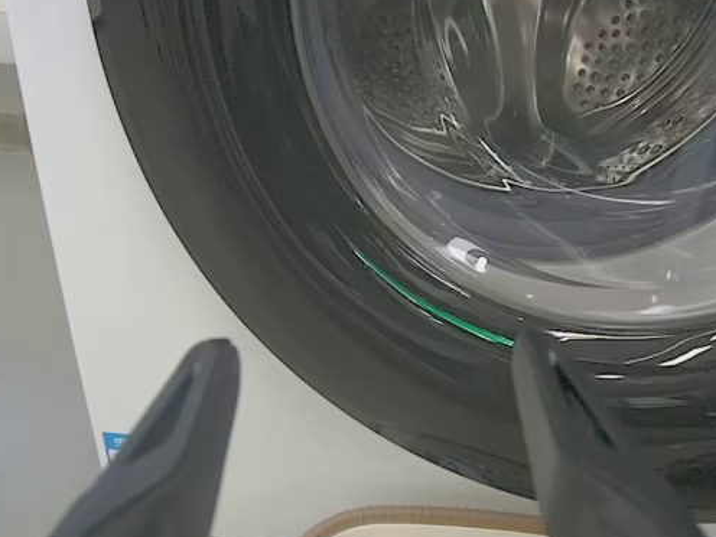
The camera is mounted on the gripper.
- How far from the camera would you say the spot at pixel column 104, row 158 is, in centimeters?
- 40 cm from the camera.
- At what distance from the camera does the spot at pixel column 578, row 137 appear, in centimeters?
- Maybe 41 cm.
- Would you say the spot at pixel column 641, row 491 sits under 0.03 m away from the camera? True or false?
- False.
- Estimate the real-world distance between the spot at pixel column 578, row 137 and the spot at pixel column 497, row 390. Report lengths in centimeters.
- About 15 cm apart.
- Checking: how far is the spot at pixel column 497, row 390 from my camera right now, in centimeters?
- Its depth is about 41 cm.
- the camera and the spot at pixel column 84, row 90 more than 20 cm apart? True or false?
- True.
